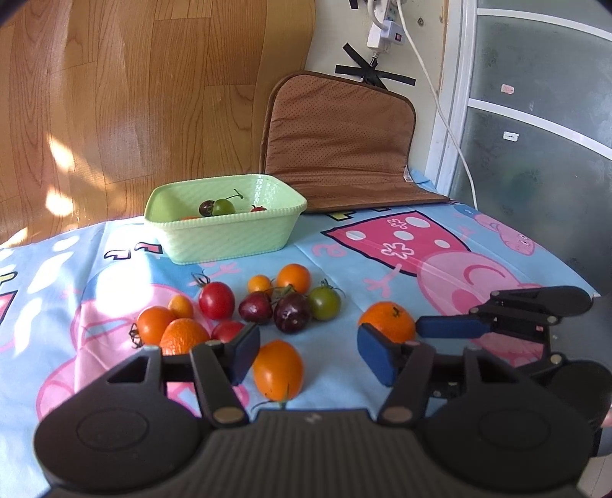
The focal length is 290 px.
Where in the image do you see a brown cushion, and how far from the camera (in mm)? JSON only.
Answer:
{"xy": [340, 138], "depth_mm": 528}

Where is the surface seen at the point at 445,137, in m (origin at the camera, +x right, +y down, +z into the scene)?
(0.350, -0.336, 0.647)

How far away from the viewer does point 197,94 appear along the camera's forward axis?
0.365 meters

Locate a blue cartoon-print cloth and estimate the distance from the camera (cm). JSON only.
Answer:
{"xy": [401, 245], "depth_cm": 34.8}

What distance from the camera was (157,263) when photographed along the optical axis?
0.880ft

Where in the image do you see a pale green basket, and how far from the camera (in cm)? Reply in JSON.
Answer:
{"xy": [225, 230], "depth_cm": 26.2}

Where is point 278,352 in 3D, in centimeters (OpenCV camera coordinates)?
(-1.9, 4.9, 15.3)

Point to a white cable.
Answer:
(439, 107)

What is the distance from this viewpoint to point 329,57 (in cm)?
44.2

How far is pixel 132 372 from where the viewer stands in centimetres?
7.4

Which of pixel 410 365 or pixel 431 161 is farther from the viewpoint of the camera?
pixel 431 161

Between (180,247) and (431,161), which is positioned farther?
(431,161)

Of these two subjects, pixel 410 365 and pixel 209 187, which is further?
pixel 209 187

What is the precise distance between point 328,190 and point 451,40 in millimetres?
565

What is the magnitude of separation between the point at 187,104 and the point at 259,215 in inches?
10.84

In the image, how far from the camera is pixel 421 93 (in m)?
0.589

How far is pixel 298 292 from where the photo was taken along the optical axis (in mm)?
236

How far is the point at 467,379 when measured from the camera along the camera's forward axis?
70mm

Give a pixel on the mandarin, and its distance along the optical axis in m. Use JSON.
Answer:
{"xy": [387, 321], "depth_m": 0.181}

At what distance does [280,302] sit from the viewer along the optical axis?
8.14 inches

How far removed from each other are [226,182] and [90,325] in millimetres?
278

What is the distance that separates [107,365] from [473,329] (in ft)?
0.859

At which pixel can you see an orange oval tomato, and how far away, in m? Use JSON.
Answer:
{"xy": [278, 370], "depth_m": 0.147}
